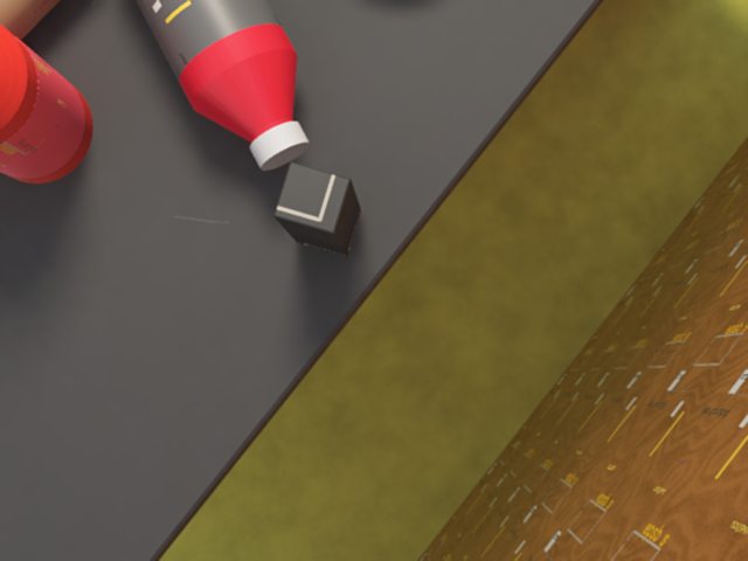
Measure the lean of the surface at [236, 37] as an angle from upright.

77°

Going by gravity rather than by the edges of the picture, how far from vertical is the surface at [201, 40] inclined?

72°

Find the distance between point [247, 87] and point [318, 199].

3.5 inches

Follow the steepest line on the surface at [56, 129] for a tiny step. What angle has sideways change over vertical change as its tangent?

0°

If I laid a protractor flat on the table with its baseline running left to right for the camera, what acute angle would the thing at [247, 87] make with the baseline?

62°

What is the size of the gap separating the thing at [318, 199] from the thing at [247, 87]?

0.8 inches

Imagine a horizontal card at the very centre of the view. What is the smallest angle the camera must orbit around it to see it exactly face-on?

6°

